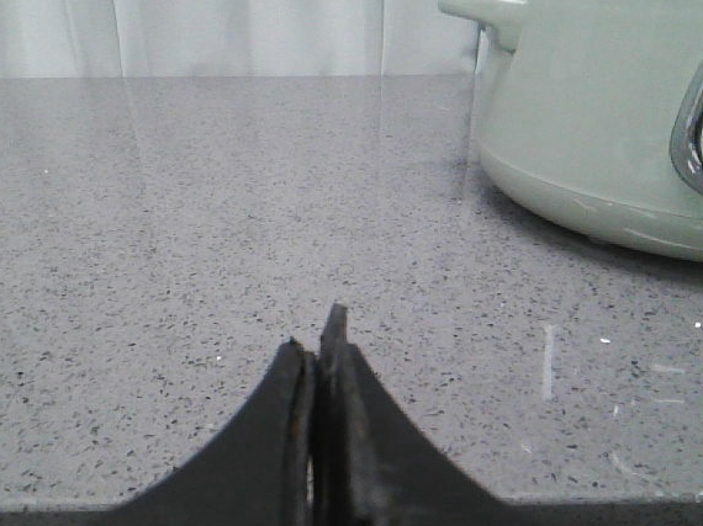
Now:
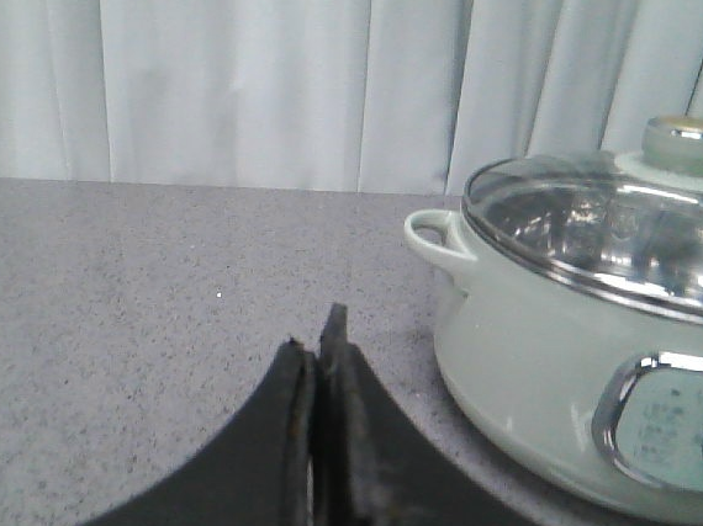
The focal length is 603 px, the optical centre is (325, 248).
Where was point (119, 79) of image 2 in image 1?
out of view
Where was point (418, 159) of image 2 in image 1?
[445, 33]
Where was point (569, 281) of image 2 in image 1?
out of view
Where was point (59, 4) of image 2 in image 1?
out of view
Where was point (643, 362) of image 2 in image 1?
out of view
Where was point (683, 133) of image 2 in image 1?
out of view
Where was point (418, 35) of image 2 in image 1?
out of view
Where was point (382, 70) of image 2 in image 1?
out of view
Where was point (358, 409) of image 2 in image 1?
on the gripper
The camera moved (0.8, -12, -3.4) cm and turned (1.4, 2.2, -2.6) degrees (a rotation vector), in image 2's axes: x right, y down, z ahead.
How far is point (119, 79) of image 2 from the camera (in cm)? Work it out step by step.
Same point in image 1: out of view, so can't triangulate
Estimated depth ≈ 72.1 cm
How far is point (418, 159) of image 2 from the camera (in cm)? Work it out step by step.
Same point in image 1: (445, 33)
Lens distortion: small
Without the rotation = (445, 33) rotated by (-1.4, -2.2, 2.6) degrees = (429, 56)
Disparity in y = 56 − 159 = -103 px
Pixels from centre = 56 − 248 = -192 px
Depth = (focal length × move down − pixels from centre × move ahead) ÷ disparity = (603 × (-12) − (-192) × (-3.4)) ÷ (-103) = (-7236 − 652.8) ÷ (-103) = -7888.8 ÷ (-103) = 76.6 cm
